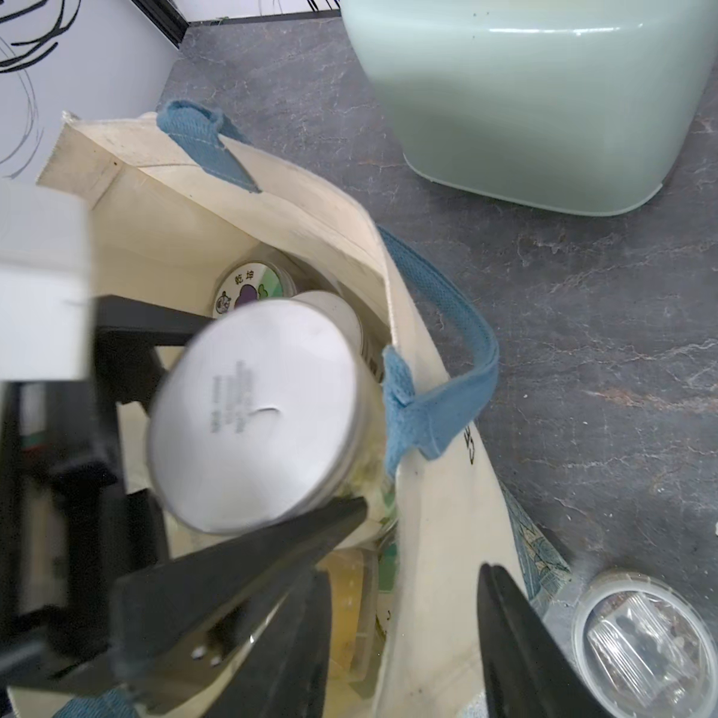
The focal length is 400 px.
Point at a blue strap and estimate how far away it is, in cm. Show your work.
Position in the image: (192, 123)
Endpoints: (198, 163), (233, 125)
Size in pixels = sqrt((233 - 198)^2 + (163 - 125)^2) = 52 px
True size: about 2.5 cm
Distance = focal length * true size / size in pixels = 400 * 2.5 / 52 = 19.2 cm
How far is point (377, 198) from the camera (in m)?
0.42
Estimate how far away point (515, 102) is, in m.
0.24
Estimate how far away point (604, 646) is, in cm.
22.5
